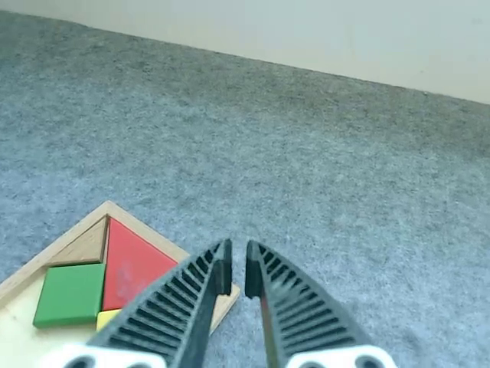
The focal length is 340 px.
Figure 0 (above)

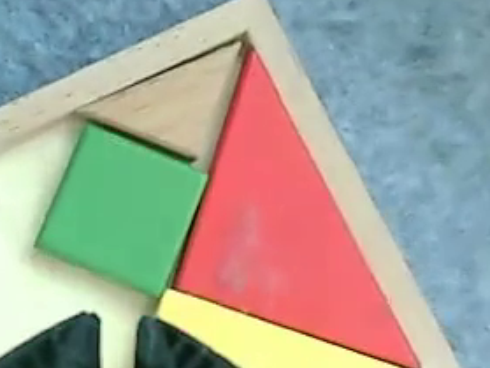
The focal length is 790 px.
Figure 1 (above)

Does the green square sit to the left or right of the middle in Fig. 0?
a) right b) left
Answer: b
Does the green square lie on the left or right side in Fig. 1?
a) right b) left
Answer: b
